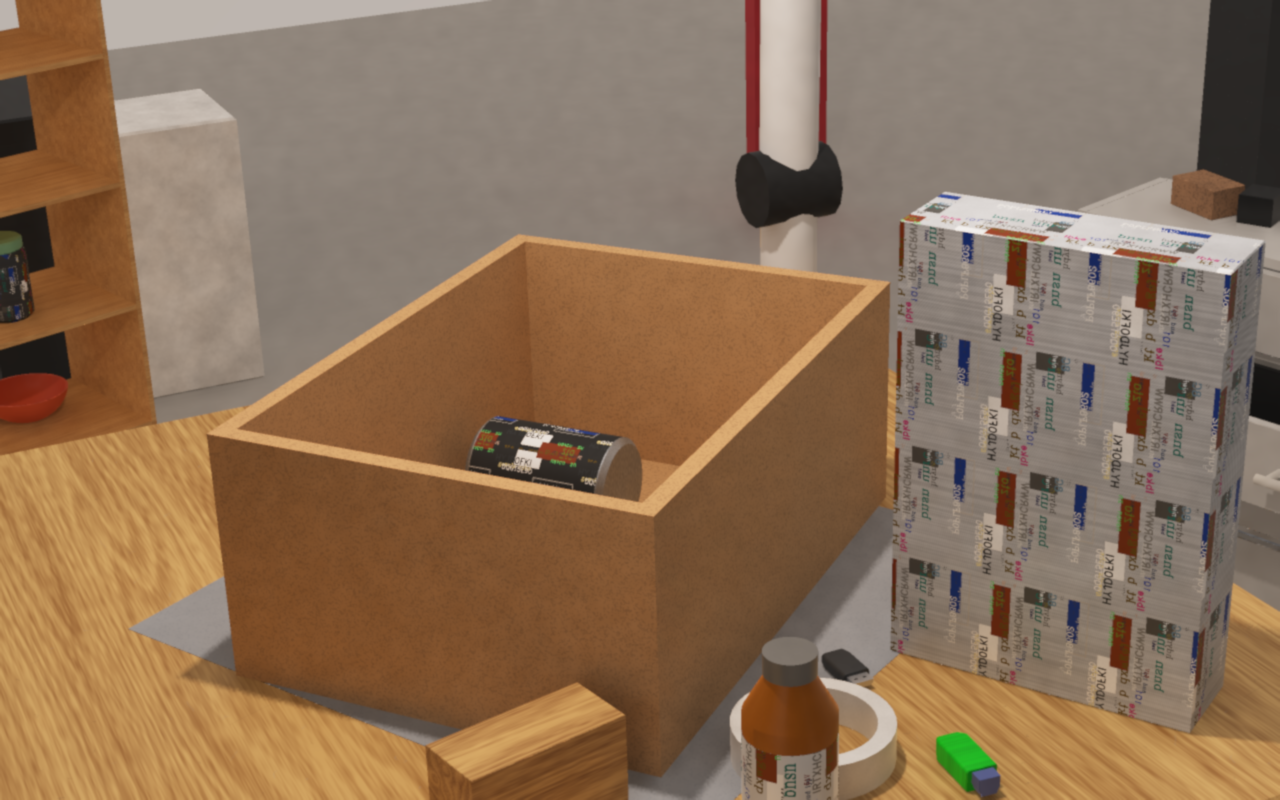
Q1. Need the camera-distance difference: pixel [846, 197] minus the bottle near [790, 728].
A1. I'd say 3.1 metres.

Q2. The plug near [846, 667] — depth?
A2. About 1.3 metres from the camera.

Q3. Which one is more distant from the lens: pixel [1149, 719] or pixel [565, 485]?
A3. Pixel [565, 485] is farther.

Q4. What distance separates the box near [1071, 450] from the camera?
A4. The camera is 1.2 metres from the box near [1071, 450].

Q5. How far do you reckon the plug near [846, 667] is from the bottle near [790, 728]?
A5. 0.2 metres or so.

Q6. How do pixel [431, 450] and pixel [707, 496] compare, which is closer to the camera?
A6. That would be pixel [707, 496].

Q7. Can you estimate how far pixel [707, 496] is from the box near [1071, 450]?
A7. Just about 0.2 metres.

